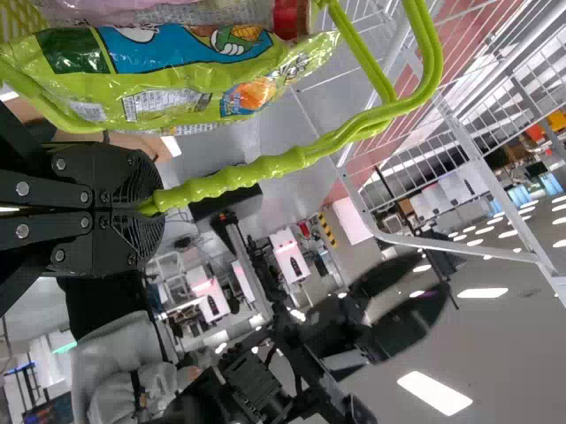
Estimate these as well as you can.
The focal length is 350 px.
Looking at the spot at column 276, row 297 and the spot at column 233, row 351, what sits nearer the lens is the spot at column 233, row 351.
Measured from the camera, the spot at column 196, row 389 is 0.405 metres away.
With the spot at column 414, row 63 set to zero depth, the spot at column 145, row 382 sits at 1.071 metres.
